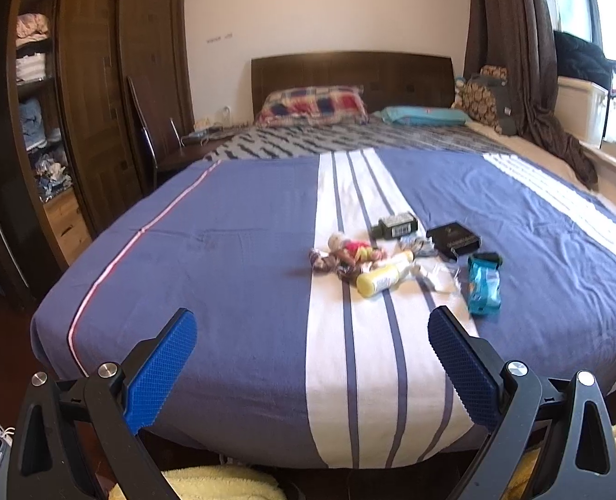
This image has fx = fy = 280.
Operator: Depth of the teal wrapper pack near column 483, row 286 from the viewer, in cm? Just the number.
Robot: 30.9
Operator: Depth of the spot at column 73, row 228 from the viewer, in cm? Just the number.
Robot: 105.8
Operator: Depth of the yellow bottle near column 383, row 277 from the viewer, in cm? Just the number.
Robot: 35.7
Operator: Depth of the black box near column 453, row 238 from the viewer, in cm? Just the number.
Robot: 41.8
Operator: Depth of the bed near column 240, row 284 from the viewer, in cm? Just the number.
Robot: 40.8
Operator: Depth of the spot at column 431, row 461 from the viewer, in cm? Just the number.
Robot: 33.8
